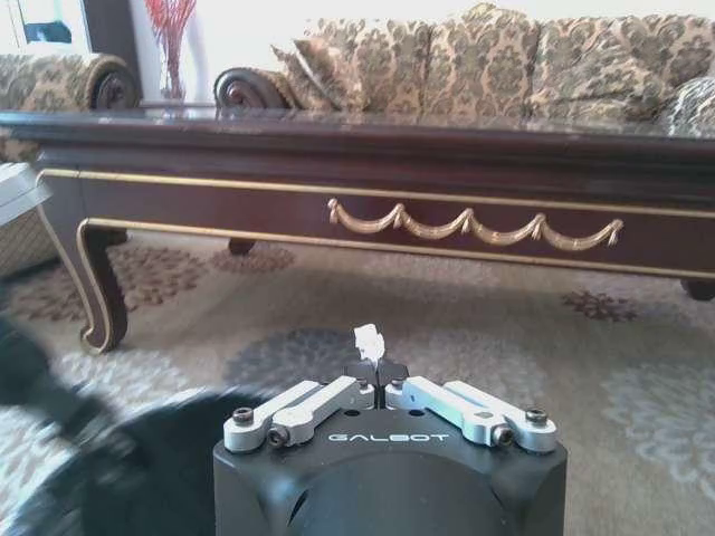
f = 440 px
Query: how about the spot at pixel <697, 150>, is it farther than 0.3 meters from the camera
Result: yes
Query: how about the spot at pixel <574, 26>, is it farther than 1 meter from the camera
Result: yes
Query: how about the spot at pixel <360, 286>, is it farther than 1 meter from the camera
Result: yes
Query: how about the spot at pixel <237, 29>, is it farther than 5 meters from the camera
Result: no
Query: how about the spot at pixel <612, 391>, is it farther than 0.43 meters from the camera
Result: yes
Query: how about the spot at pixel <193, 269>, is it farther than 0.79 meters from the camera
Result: yes
